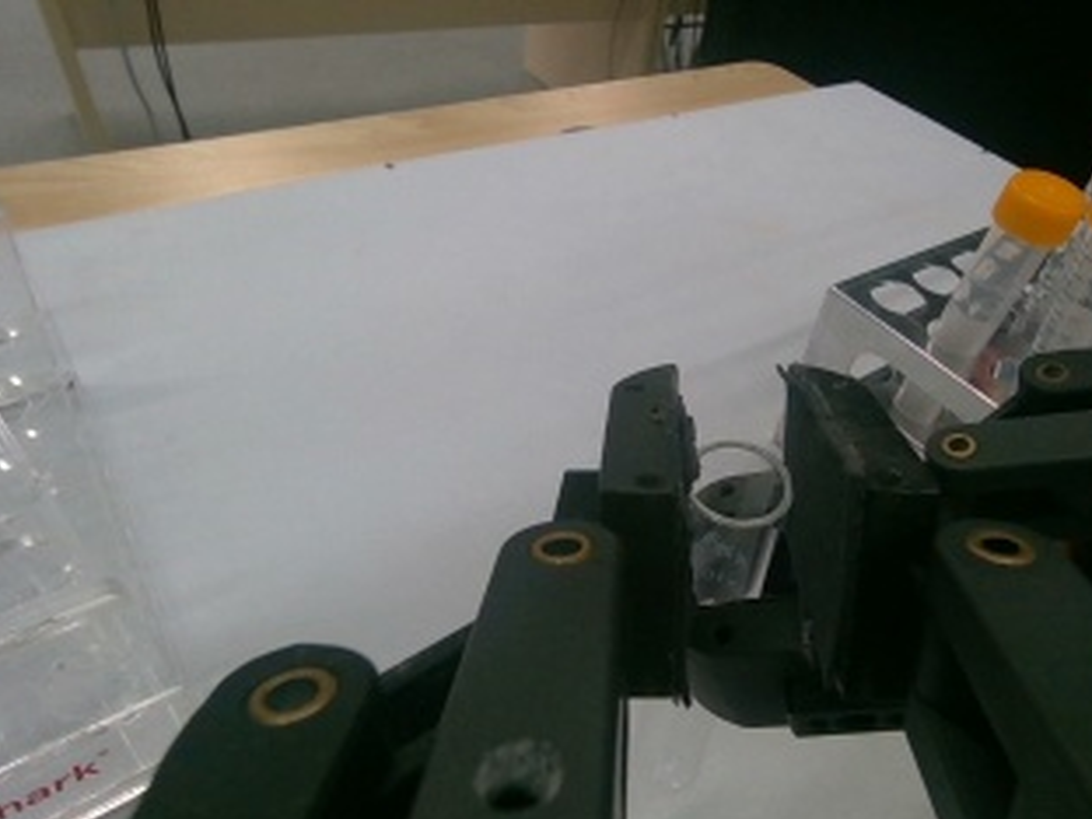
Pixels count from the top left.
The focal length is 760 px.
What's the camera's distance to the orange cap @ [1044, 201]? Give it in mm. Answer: 192 mm
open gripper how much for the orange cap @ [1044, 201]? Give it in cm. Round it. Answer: 2 cm
